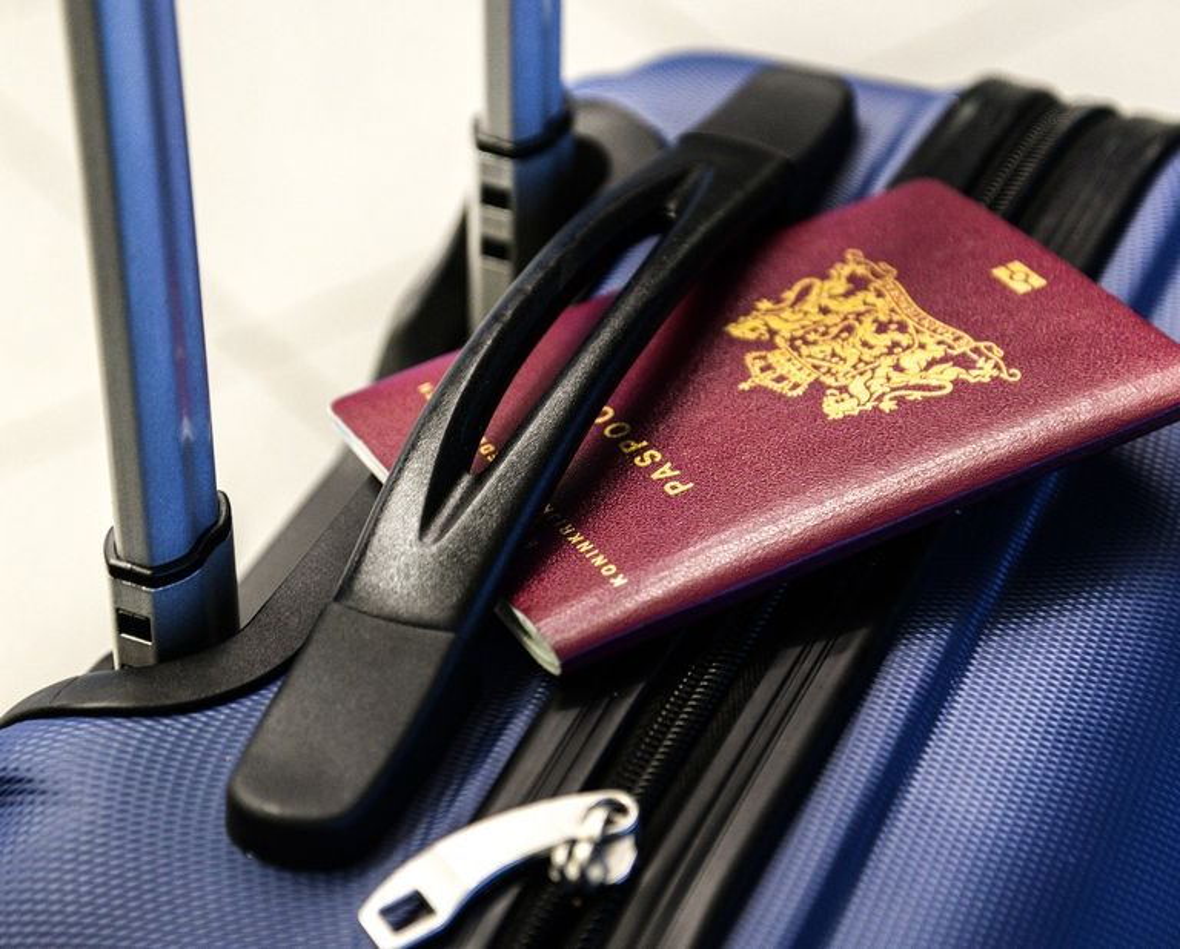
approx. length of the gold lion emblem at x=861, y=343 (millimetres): 55
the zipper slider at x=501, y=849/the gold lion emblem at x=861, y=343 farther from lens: gold lion emblem
